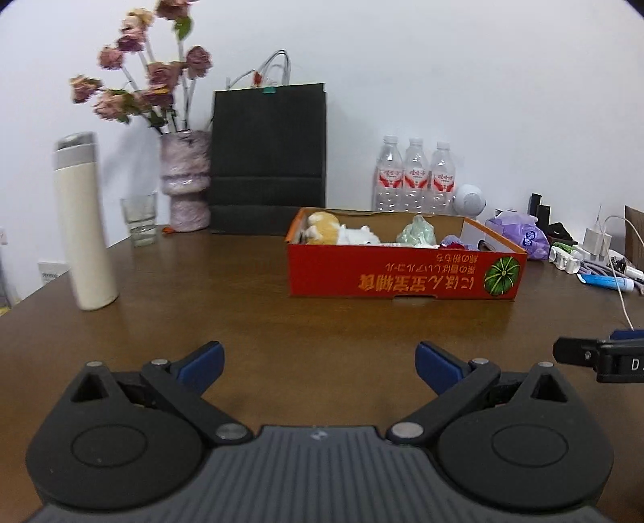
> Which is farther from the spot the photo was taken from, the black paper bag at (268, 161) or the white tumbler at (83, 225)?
The black paper bag.
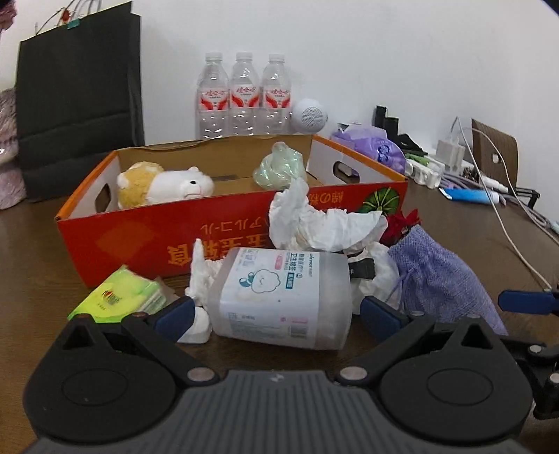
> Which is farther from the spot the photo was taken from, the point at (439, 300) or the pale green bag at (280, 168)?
The pale green bag at (280, 168).
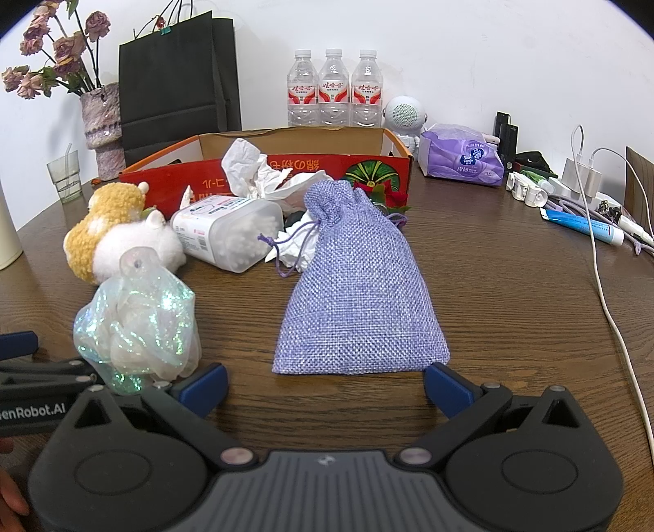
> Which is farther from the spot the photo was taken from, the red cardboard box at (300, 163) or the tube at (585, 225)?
The tube.
